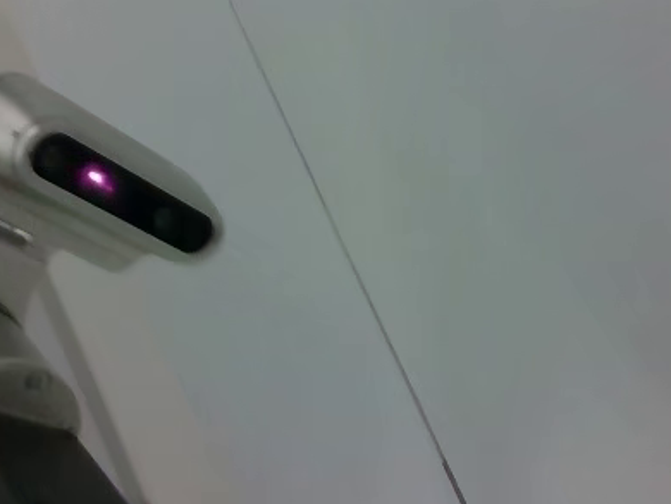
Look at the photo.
The surface at (x=601, y=331) or the surface at (x=300, y=245): which one is farther away from the camera?
the surface at (x=300, y=245)
Let me check the distance from the surface at (x=601, y=331) to the surface at (x=300, y=245).
28 centimeters
I need to know: is the surface at (x=613, y=350) nearer the camera than the surface at (x=504, y=405) is? True or false?
true
The surface at (x=501, y=250) — depth?
60 centimeters
